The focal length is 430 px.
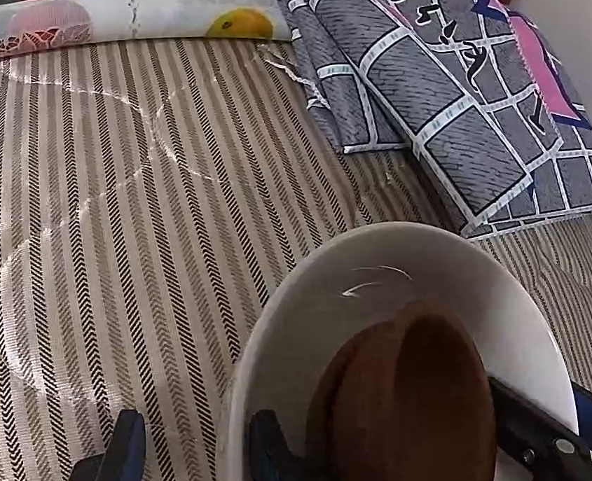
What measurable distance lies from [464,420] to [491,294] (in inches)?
1.60

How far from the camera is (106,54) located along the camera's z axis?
200 mm

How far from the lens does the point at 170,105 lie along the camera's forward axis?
19.4 centimetres

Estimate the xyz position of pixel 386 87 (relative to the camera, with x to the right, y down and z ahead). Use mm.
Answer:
(44, -70, 187)

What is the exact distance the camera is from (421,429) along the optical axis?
0.119 m

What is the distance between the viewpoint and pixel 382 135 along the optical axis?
213 millimetres

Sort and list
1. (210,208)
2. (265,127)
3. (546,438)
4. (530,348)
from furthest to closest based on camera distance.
(265,127) > (210,208) > (530,348) > (546,438)

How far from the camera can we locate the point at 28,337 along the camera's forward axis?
119mm

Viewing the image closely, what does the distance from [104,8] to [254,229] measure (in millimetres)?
139

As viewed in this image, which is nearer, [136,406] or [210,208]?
[136,406]

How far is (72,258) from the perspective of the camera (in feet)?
0.458

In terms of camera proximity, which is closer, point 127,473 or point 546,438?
point 127,473

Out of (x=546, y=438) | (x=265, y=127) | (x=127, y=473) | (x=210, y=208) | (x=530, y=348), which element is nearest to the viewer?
(x=127, y=473)

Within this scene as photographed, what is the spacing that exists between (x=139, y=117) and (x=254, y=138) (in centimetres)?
5.4

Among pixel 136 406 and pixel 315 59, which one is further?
pixel 315 59

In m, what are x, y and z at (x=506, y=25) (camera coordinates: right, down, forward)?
(0.158, -0.157, 0.256)

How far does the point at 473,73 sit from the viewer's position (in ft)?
0.802

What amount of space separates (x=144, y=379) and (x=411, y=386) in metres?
0.085

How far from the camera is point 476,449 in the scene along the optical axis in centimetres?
11.2

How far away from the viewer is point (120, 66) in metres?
0.198

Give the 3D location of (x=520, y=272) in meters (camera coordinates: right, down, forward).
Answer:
(0.133, 0.013, 0.229)

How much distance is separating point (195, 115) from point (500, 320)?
6.12 inches

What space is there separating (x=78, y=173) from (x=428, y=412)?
0.156 meters
